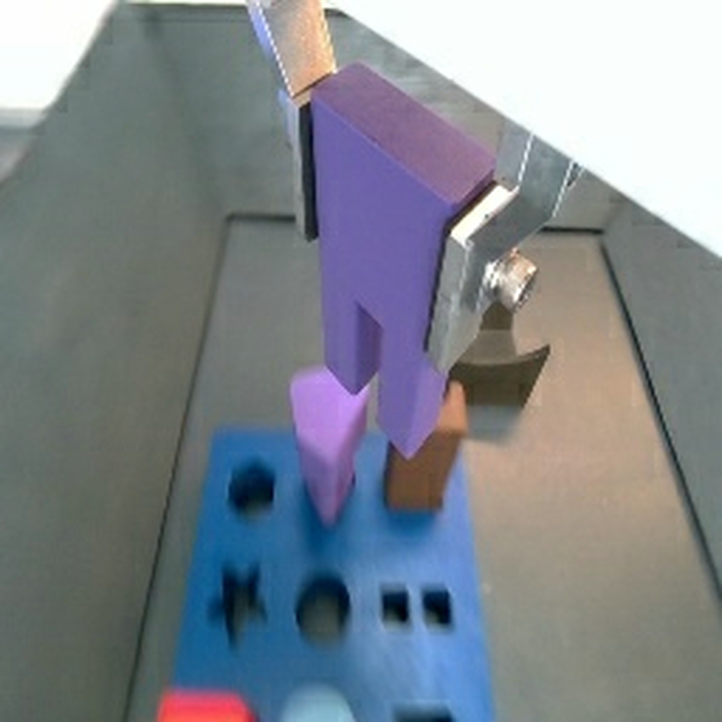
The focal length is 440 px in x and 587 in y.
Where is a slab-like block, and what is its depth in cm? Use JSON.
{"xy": [393, 176], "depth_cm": 12.0}
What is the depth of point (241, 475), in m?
0.395
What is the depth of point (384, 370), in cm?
17.2
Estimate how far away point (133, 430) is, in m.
0.410
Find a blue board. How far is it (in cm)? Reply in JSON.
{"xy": [410, 644], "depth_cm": 32.8}
